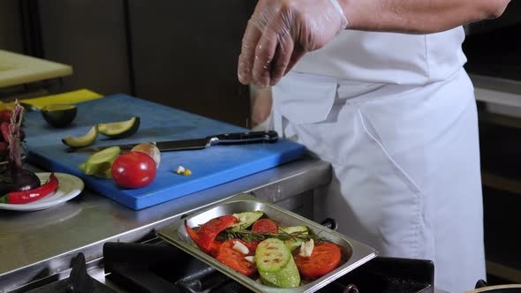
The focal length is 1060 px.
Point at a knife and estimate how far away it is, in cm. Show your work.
Position in the image: (194, 141)
Edge pixels: (67, 152), (277, 136)
Apparent size = √((277 − 67)² + (152 − 136)²) = 211 px
Physical size ≈ 34.1 cm
Depth = focal length × physical size ÷ apparent size = 1060 × 34.1 ÷ 211 = 171.3 cm
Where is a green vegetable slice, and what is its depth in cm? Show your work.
Position in the image: (120, 128)
Edge pixels: (99, 131), (139, 124)
Apparent size = √((139 − 99)² + (131 − 124)²) = 41 px
Physical size ≈ 6.7 cm
Depth = focal length × physical size ÷ apparent size = 1060 × 6.7 ÷ 41 = 173.2 cm
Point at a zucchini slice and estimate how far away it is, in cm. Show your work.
Position in the image: (283, 276)
Edge pixels: (261, 281), (298, 274)
Apparent size = √((298 − 261)² + (281 − 274)²) = 38 px
Physical size ≈ 4.5 cm
Depth = focal length × physical size ÷ apparent size = 1060 × 4.5 ÷ 38 = 125.5 cm
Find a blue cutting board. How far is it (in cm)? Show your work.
Position in the image: (155, 129)
Edge pixels: (26, 137), (304, 153)
Apparent size = √((304 − 26)² + (153 − 137)²) = 278 px
Physical size ≈ 44.3 cm
Depth = focal length × physical size ÷ apparent size = 1060 × 44.3 ÷ 278 = 168.9 cm
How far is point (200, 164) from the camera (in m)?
1.62
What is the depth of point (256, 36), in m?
1.37
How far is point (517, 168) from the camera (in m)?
2.32
